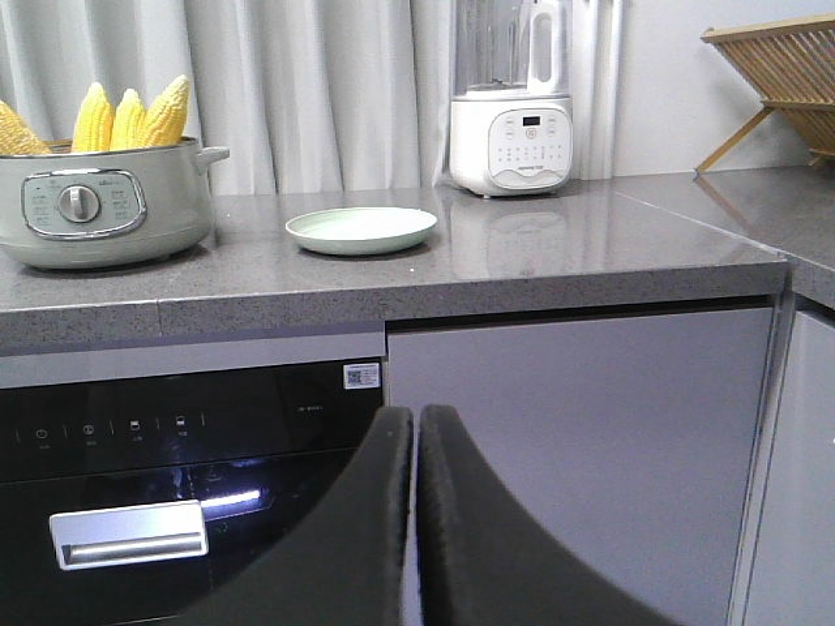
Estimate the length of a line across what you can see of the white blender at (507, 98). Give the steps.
Real span ≈ 20.0 cm
Edges: (453, 98), (569, 98)
Apparent span = 569 − 453 = 116 px
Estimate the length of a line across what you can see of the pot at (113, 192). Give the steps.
Real span ≈ 12.8 cm
Edges: (111, 152), (119, 264)
Apparent span = √((119 − 111)² + (264 − 152)²) = 112 px
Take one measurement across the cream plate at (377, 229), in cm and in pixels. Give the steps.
Real span ≈ 18.1 cm
Edges: (290, 234), (432, 227)
Apparent span = √((432 − 290)² + (234 − 227)²) = 142 px
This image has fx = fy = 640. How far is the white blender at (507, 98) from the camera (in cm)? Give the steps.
Depth = focal length × real span ÷ apparent span = 640 × 20.0 ÷ 116 = 110.3 cm
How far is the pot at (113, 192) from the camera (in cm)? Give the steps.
Depth = focal length × real span ÷ apparent span = 640 × 12.8 ÷ 112 = 73.1 cm
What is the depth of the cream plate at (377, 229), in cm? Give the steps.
Depth = focal length × real span ÷ apparent span = 640 × 18.1 ÷ 142 = 81.6 cm
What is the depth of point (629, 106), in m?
1.293
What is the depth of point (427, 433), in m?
0.107
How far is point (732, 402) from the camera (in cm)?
78.9
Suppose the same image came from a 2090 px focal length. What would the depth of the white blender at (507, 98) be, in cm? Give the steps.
Depth = focal length × real span ÷ apparent span = 2090 × 20.0 ÷ 116 = 360.3 cm
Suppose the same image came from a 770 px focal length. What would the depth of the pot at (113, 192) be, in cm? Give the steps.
Depth = focal length × real span ÷ apparent span = 770 × 12.8 ÷ 112 = 88.0 cm
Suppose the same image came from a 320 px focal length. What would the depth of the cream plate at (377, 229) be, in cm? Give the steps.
Depth = focal length × real span ÷ apparent span = 320 × 18.1 ÷ 142 = 40.8 cm
